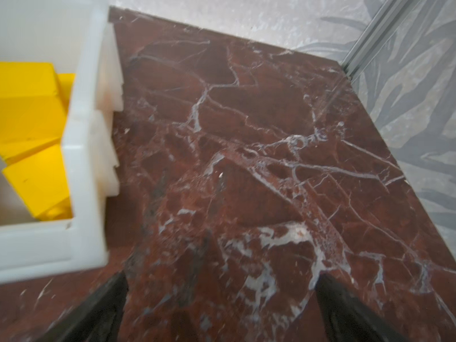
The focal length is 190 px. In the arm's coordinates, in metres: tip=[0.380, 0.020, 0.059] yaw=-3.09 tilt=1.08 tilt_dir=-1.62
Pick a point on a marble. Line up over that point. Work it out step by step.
Marble: pixel (266, 194)
Where the gripper would land: (204, 292)
Error right in the picture ≈ 0.059 m
Error up in the picture ≈ 0.079 m
Picture right, in the arm's axes = (cos(yaw), sin(yaw)) = (cos(-3.09), sin(-3.09)) = (-0.999, -0.052)
Picture up, in the arm's axes = (-sin(yaw), cos(yaw)) = (0.052, -0.999)
Move = error right × picture right + error up × picture up = 0.059 × (-0.999, -0.052) + 0.079 × (0.052, -0.999) = (-0.055, -0.082) m
Goal = tip + move = (0.380, 0.020) + (-0.055, -0.082) = (0.325, -0.062) m
Length of the move = √((-0.055)² + (-0.082)²) = 0.099 m
Lined up before moving (within 0.02 m)? 0.099 ≥ 0.02, so no
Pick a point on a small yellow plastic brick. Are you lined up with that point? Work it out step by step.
Small yellow plastic brick: pixel (36, 176)
Where the gripper would land: (204, 292)
Error right in the picture ≈ -0.111 m
Error up in the picture ≈ 0.055 m
Picture right, in the arm's axes = (cos(yaw), sin(yaw)) = (cos(-3.09), sin(-3.09)) = (-0.999, -0.052)
Picture up, in the arm's axes = (-sin(yaw), cos(yaw)) = (0.052, -0.999)
Move = error right × picture right + error up × picture up = -0.111 × (-0.999, -0.052) + 0.055 × (0.052, -0.999) = (0.114, -0.049) m
Goal = tip + move = (0.380, 0.020) + (0.114, -0.049) = (0.494, -0.029) m
Length of the move = √(0.114² + (-0.049)²) = 0.124 m
Lined up (within 0.02 m)? 0.124 ≥ 0.02, so no
